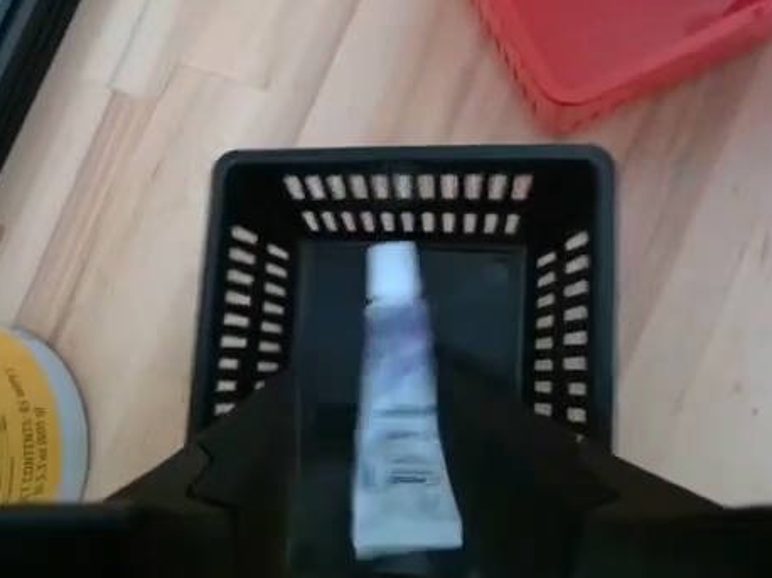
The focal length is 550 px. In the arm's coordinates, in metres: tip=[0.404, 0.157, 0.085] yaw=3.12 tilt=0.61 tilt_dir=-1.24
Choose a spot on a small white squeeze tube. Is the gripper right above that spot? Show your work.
Small white squeeze tube: pixel (395, 403)
Going straight down, the gripper lands at: (407, 412)
Offset right in the image ≈ -0.004 m
Offset up in the image ≈ 0.003 m
Image right, in the arm's axes = (cos(yaw), sin(yaw)) = (cos(3.12), sin(3.12)) = (-1.000, 0.022)
Image up, in the arm's axes = (-sin(yaw), cos(yaw)) = (-0.022, -1.000)
Move = offset right × image right + offset up × image up = -0.004 × (-1.000, 0.022) + 0.003 × (-0.022, -1.000) = (0.004, -0.003) m
Goal = tip + move = (0.404, 0.157) + (0.004, -0.003) = (0.408, 0.154) m
Length of the move = √(0.004² + (-0.003)²) = 0.005 m
Lined up (within 0.02 m)? 0.005 < 0.02, so yes
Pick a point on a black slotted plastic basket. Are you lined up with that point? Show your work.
Black slotted plastic basket: pixel (407, 184)
Going straight down, the gripper lands at: (407, 412)
Offset right in the image ≈ 0.004 m
Offset up in the image ≈ 0.071 m
Image right, in the arm's axes = (cos(yaw), sin(yaw)) = (cos(3.12), sin(3.12)) = (-1.000, 0.022)
Image up, in the arm's axes = (-sin(yaw), cos(yaw)) = (-0.022, -1.000)
Move = offset right × image right + offset up × image up = 0.004 × (-1.000, 0.022) + 0.071 × (-0.022, -1.000) = (-0.006, -0.071) m
Goal = tip + move = (0.404, 0.157) + (-0.006, -0.071) = (0.398, 0.086) m
Length of the move = √((-0.006)² + (-0.071)²) = 0.071 m
Lined up (within 0.02 m)? 0.071 ≥ 0.02, so no
